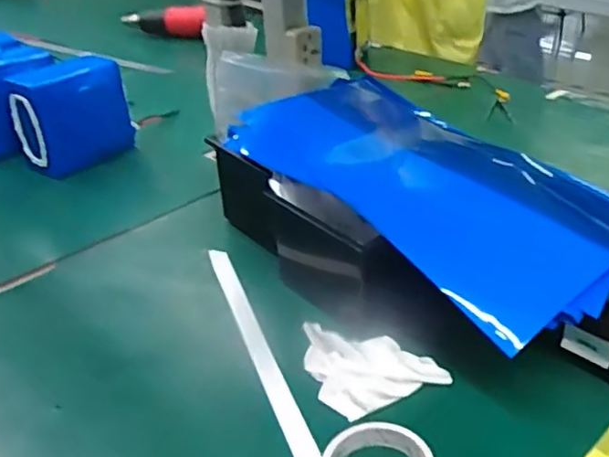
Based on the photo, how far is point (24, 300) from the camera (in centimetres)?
72.8

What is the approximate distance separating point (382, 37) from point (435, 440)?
3.686 feet

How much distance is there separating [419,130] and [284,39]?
0.215 m

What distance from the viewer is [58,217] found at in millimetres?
1030

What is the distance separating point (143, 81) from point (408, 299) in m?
0.928

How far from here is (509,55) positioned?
2331 millimetres

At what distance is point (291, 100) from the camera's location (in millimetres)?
797

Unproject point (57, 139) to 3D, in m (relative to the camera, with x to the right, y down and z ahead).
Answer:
(-0.348, -0.127, 0.965)

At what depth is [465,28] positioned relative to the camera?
1472 millimetres

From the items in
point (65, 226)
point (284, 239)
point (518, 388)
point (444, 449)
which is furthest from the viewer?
point (65, 226)

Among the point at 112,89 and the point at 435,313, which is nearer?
the point at 435,313

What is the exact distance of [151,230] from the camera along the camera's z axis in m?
0.862

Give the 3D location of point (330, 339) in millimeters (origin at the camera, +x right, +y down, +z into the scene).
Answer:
(27, 109, 623)

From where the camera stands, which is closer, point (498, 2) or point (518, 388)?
point (518, 388)

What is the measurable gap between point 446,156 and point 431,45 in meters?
0.791

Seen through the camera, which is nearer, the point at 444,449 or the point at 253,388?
the point at 444,449

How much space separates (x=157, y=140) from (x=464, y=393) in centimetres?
70.3

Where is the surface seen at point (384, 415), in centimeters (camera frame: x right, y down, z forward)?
(7.3, 16.8, 56.0)

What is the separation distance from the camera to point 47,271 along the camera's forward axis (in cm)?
77.1

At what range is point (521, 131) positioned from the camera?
104.8 centimetres

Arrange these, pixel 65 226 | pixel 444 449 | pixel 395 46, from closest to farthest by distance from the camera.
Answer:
pixel 444 449 < pixel 65 226 < pixel 395 46

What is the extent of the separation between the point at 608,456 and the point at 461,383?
0.243 meters

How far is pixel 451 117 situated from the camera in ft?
3.577
